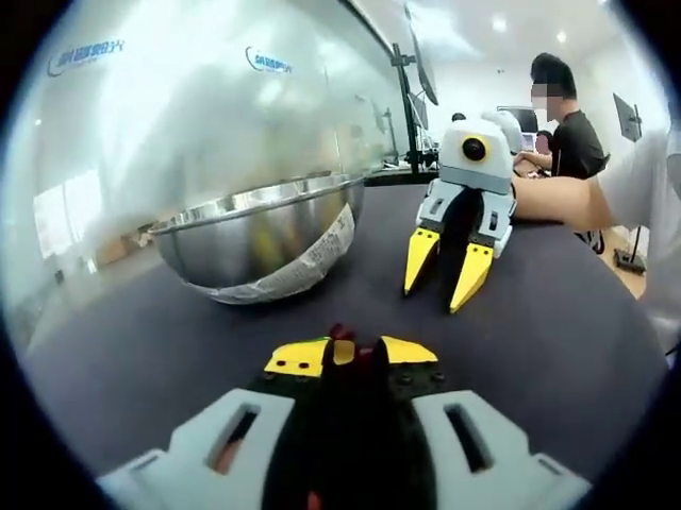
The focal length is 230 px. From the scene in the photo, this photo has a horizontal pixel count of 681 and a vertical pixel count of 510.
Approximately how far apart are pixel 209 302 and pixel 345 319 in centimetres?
15.2

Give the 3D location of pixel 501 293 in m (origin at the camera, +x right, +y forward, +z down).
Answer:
(0.125, 0.148, 0.037)

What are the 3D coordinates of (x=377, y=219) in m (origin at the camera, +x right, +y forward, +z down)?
(0.052, 0.392, -0.050)

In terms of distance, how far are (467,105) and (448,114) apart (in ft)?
1.164

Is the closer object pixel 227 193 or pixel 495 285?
pixel 495 285

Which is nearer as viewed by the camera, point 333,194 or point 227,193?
point 333,194

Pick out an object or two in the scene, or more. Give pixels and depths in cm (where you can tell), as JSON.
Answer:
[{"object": "person", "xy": [564, 122]}, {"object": "black table", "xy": [553, 329]}, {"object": "glass wall", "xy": [192, 116]}, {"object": "candy", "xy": [341, 342], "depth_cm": 12.7}, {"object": "steel bowl", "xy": [255, 240], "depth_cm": 11.3}]

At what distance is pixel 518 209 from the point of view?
25.2 cm

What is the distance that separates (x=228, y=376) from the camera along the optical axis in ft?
0.370

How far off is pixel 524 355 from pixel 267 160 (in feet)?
2.670

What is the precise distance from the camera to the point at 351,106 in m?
1.209

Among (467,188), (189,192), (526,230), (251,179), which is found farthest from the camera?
(251,179)

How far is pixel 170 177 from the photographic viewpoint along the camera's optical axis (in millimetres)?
410

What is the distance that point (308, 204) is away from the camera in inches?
4.67

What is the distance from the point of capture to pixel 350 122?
1.222 m

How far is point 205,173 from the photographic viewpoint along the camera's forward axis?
0.505 m

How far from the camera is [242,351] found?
0.135m

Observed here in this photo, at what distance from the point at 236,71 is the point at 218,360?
0.779 metres
